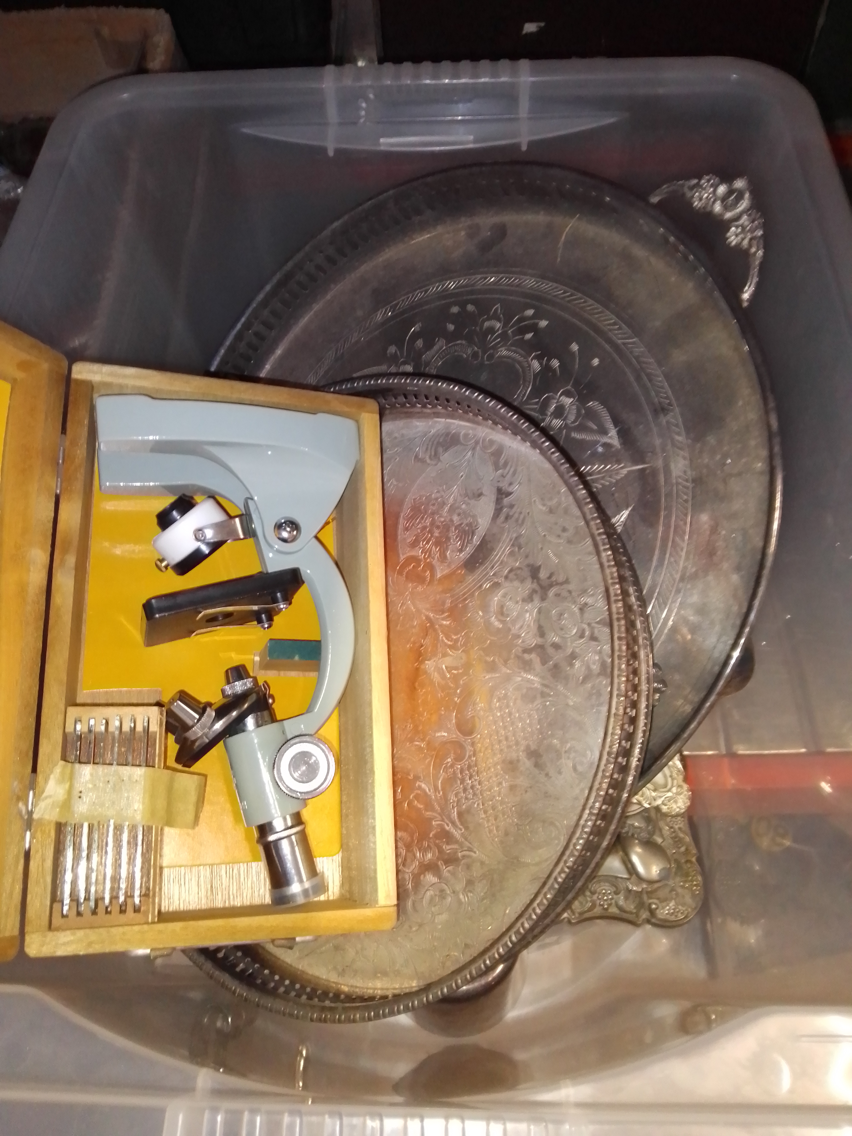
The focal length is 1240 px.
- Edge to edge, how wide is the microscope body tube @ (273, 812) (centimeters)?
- 2.7 centimeters
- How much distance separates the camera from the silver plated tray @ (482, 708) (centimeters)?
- 64.3 centimeters
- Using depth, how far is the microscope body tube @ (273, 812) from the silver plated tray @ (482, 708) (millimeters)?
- 131 millimeters
